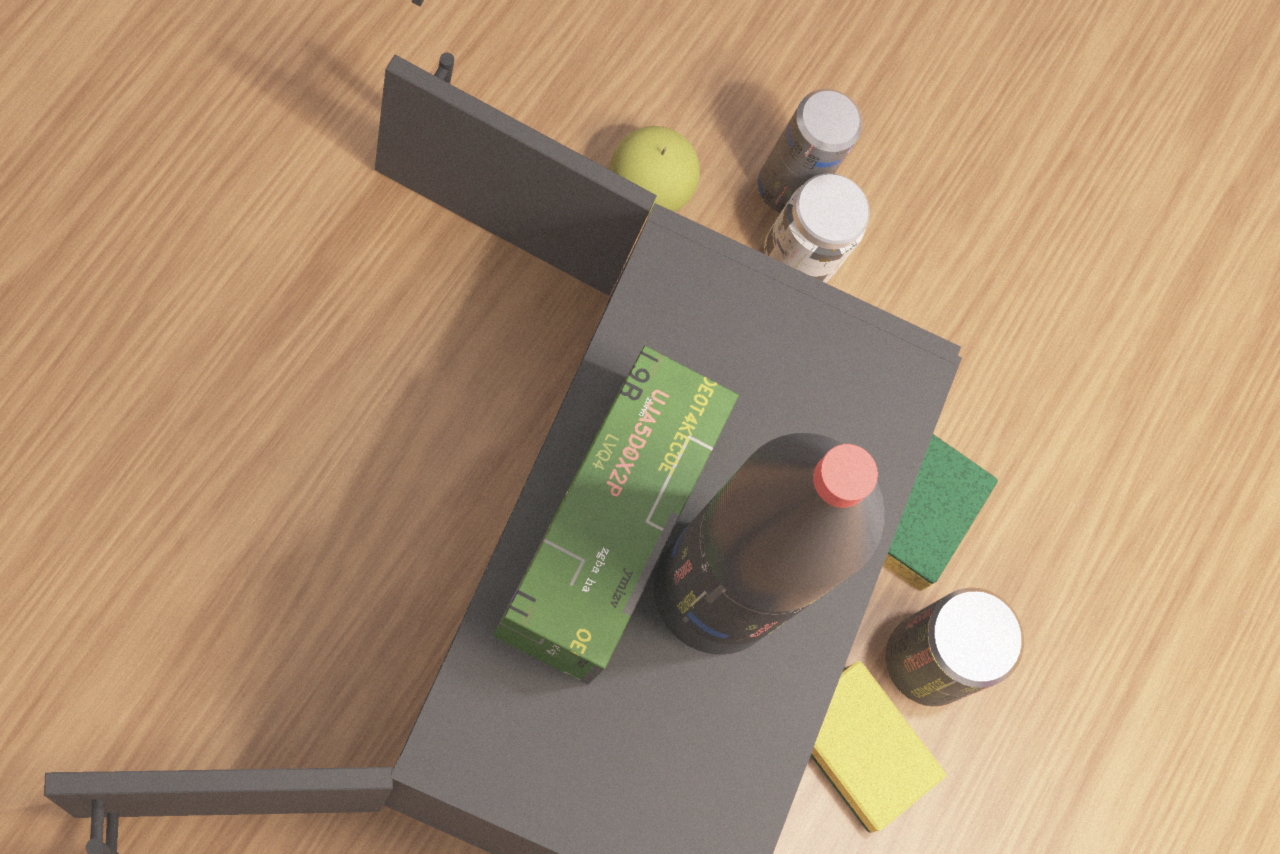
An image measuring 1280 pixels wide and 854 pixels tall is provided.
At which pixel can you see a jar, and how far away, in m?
(819,226), 1.425 m

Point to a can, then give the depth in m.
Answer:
(955, 647), 1.338 m

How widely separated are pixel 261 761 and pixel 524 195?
18.16 inches

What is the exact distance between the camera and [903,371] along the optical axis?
1317 millimetres

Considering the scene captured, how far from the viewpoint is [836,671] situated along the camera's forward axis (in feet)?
4.085

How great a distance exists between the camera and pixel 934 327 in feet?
5.021

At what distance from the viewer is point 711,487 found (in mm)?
1266

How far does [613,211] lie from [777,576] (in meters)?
0.420

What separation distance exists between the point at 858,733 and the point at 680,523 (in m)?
0.257

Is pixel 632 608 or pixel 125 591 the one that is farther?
pixel 125 591

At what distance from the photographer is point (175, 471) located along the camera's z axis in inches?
54.42

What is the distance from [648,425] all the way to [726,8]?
0.530m

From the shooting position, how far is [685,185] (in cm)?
146.4

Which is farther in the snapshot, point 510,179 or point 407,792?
point 510,179

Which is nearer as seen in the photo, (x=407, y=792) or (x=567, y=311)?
(x=407, y=792)

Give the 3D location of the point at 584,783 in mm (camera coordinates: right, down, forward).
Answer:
(-36, 231, 1193)

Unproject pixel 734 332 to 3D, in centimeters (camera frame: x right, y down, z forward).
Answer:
(6.7, -6.7, 130.2)

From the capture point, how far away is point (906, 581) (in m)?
1.460

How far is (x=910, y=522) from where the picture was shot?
1.441 metres
